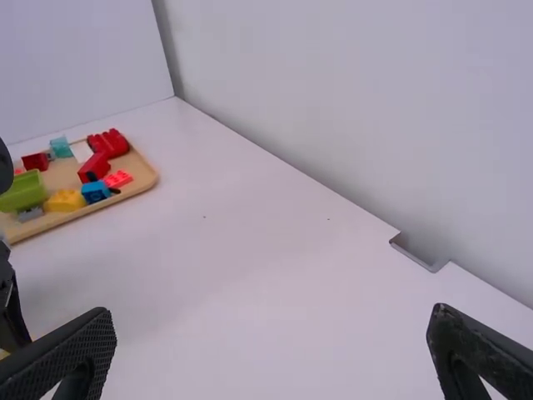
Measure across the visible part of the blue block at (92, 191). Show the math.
True size ≈ 3.6 cm
Opposite edges: (83, 195), (106, 187)
Apparent size = √((106 - 83)² + (195 - 187)²) = 24 px
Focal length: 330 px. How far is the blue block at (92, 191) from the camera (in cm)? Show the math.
Depth = focal length · true size / apparent size = 330 · 3.6 / 24 = 49.5 cm
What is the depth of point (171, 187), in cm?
53.5
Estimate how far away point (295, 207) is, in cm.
47.5
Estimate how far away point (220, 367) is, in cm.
29.5
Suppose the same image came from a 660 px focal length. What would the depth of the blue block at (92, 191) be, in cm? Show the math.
Depth = focal length · true size / apparent size = 660 · 3.6 / 24 = 99.0 cm
